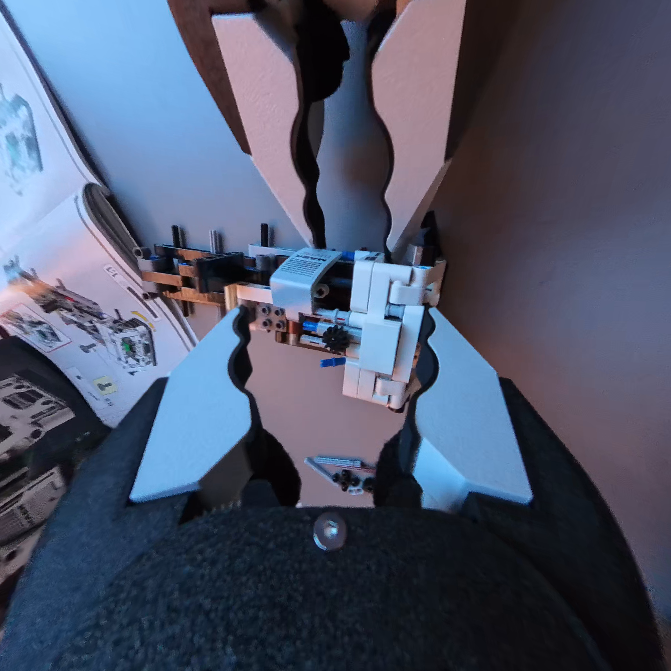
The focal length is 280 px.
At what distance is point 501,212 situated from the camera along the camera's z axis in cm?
15.3

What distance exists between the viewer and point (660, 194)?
0.439 ft

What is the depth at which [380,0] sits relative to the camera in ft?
0.305

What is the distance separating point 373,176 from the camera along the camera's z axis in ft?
0.536

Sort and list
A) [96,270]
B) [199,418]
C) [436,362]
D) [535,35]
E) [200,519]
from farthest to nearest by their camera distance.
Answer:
1. [96,270]
2. [535,35]
3. [436,362]
4. [199,418]
5. [200,519]

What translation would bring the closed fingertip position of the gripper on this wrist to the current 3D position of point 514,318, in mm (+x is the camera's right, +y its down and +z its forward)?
(108, 4, 18)

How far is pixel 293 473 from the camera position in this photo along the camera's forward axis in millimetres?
265

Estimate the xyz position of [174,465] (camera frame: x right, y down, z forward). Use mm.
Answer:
(-37, 30, 64)

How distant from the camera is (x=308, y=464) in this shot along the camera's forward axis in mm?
255

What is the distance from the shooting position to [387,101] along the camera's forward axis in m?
0.091

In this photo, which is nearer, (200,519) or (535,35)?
(200,519)

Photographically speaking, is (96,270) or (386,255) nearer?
(386,255)

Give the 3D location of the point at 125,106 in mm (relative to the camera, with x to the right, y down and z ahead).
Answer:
(-139, -151, 186)

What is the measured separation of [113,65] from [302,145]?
0.170 meters

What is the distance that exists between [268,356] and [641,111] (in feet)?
0.810

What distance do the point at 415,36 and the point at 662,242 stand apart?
0.518ft

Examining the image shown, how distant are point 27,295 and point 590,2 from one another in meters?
0.404

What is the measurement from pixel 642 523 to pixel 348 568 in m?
0.275

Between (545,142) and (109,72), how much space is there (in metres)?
0.263

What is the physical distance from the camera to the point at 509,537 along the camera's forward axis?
0.172ft

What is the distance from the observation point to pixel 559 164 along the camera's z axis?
0.140 meters

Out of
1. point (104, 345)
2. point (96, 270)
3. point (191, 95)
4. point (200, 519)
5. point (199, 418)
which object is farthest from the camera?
point (104, 345)

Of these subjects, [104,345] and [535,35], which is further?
[104,345]

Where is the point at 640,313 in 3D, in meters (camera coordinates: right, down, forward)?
(0.165, -0.012, 0.153)

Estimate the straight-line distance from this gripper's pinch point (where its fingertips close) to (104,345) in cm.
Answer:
24.9

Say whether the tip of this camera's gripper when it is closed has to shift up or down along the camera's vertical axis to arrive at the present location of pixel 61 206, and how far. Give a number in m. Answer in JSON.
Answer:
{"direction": "up", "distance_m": 0.081}

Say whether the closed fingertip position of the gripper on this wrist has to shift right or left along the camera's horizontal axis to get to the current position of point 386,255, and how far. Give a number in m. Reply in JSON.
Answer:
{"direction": "right", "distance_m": 0.026}
